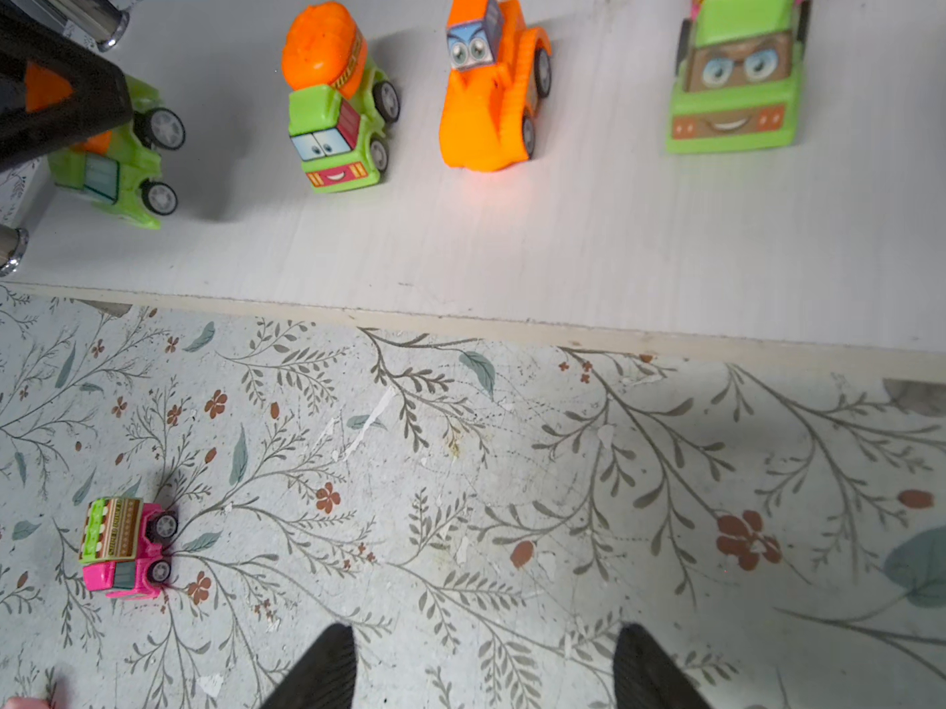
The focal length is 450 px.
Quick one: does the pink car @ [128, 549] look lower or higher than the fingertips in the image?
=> The pink car @ [128, 549] is higher in the image.
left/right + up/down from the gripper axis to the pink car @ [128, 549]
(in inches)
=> The in-plane displacement from the gripper axis to the pink car @ [128, 549] amounts to 7.2 inches to the left and 3.4 inches down.
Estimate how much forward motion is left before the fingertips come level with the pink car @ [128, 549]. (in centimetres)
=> Counting only the direction the gripper points, the pink car @ [128, 549] is ahead of the jaw tips by 11.4 centimetres.
